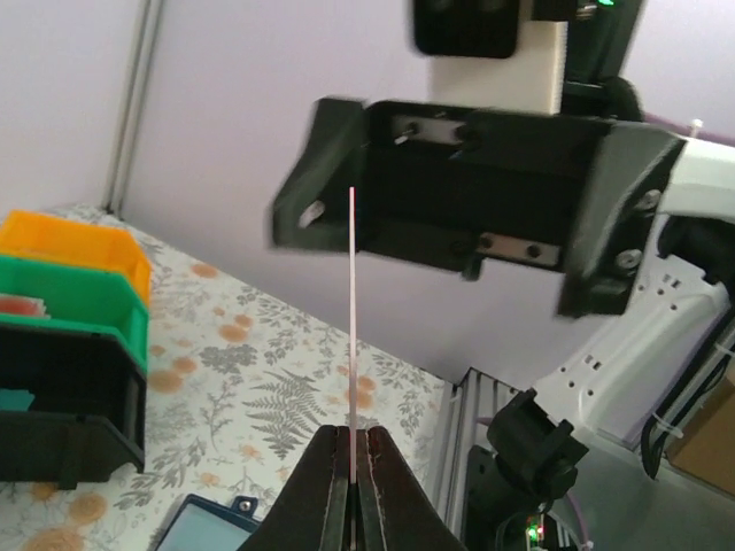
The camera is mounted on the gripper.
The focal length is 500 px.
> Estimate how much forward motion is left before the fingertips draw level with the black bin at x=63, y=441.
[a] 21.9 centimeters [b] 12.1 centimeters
[a]
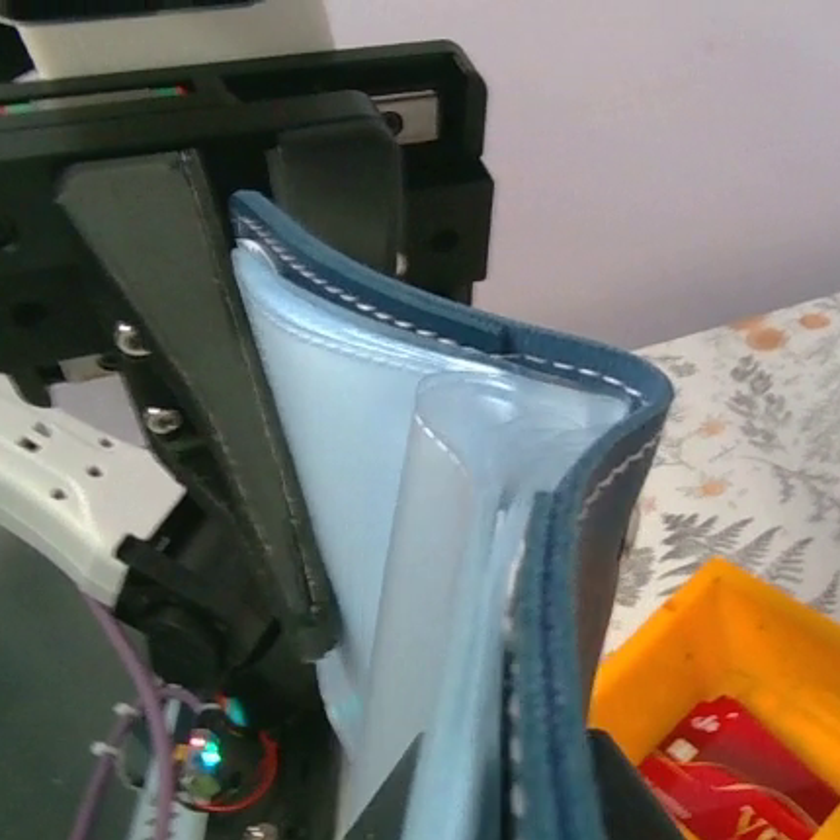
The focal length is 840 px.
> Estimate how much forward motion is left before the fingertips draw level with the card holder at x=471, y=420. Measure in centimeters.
1.6 centimeters.
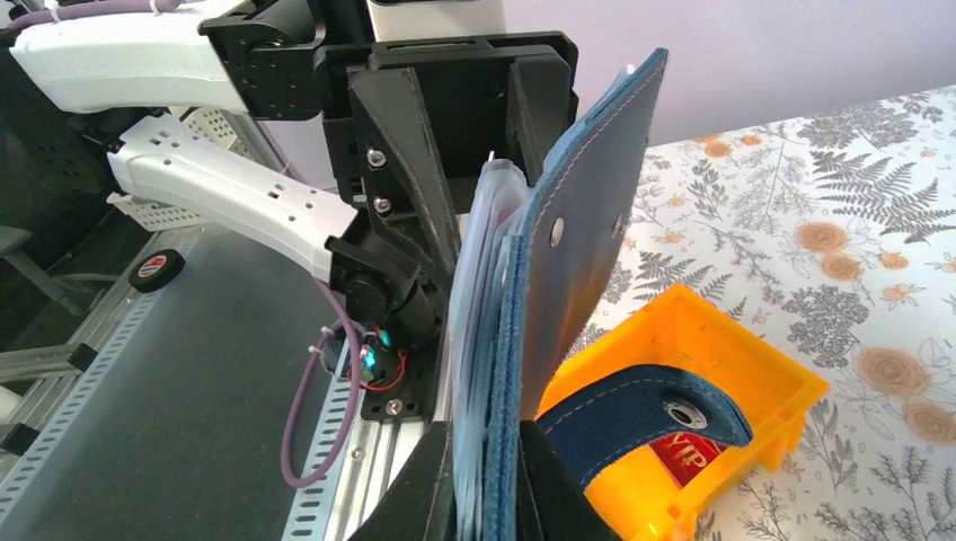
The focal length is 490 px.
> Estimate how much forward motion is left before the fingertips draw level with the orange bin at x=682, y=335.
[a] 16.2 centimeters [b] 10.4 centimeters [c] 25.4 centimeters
[c]
